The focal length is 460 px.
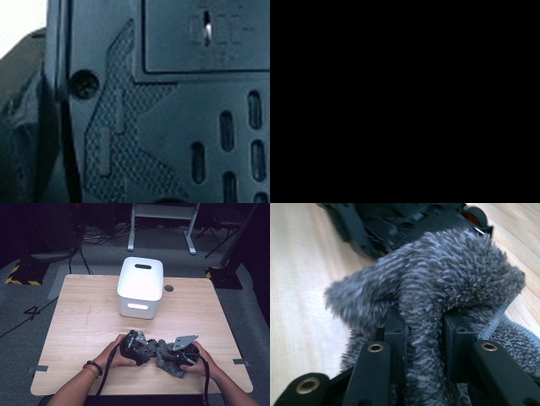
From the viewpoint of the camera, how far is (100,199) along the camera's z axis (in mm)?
72

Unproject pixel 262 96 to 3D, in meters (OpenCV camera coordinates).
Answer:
(0.020, -0.001, 0.070)

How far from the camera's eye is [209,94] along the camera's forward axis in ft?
0.23

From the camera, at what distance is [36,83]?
76mm

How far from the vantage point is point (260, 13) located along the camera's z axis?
7.2cm

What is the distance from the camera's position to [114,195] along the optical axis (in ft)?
0.24

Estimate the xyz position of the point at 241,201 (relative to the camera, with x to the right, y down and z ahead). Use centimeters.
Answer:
(1.6, 1.5, 6.9)

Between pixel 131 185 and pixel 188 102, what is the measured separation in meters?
0.01

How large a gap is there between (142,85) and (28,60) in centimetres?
2.2

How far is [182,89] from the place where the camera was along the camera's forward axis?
7.2cm

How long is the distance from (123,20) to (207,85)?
0.058 feet

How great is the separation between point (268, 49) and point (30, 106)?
38 millimetres

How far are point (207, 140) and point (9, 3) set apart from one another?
6.9 centimetres

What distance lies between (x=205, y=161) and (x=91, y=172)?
0.02 meters

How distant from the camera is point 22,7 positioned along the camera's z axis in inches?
4.58

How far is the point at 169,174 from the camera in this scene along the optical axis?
7.1 centimetres

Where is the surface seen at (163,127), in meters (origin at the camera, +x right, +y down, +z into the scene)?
(0.005, 0.004, 0.072)

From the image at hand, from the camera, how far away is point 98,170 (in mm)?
73
